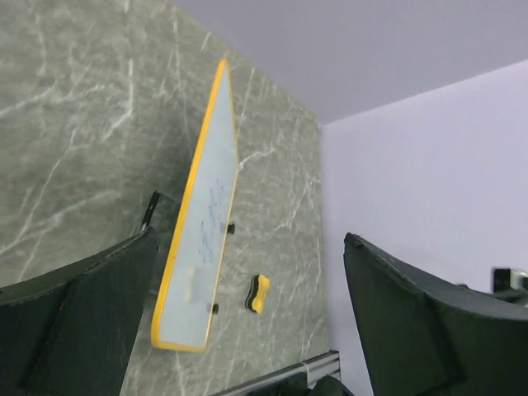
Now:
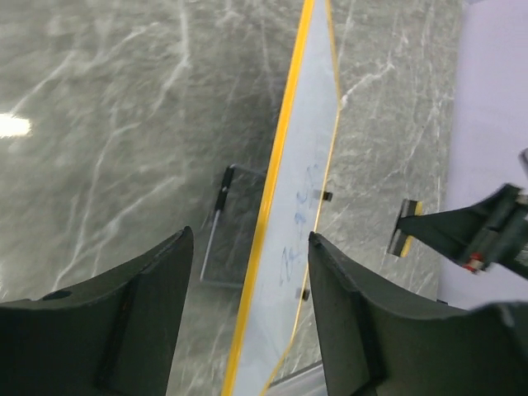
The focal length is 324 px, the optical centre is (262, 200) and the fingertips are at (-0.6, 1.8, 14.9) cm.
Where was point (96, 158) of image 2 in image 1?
[53, 163]
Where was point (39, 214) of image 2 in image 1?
out of view
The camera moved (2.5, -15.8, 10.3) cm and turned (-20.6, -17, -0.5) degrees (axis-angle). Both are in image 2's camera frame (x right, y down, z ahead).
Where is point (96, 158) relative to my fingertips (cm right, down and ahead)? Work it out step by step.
Match in image 1: (53, 163)
Lens distortion: small
Without the rotation = (53, 163) rotated by (20.6, 17, 0.5) degrees = (157, 46)
Parallax in y = 46 - 158 = -112 px
Pixels from centre = 46 - 200 = -154 px
Depth = (focal length × move down - pixels from centre × move ahead) / parallax = (324 × (-15.8) - (-154) × 10.3) / (-112) = (-5119.2 - (-1586.2)) / (-112) = -3533 / (-112) = 31.5 cm
Right of the camera ≈ -16.4 cm
Down from the camera ≈ -4.1 cm
Offset = (right, down, depth) - fingertips = (-16.4, -4.1, 31.5) - (-0.6, 1.8, 14.9) = (-15.8, -5.9, 16.6) cm
Between the fingers? no
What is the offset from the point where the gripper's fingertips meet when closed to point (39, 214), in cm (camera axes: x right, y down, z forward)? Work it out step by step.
Match in image 1: out of view, so can't triangulate
Depth ≈ 29.3 cm
Right of the camera ≈ -20.5 cm
Down from the camera ≈ 1.4 cm
Offset = (right, down, depth) - fingertips = (-20.5, 1.4, 29.3) - (-0.6, 1.8, 14.9) = (-19.9, -0.4, 14.4) cm
Between the fingers? no
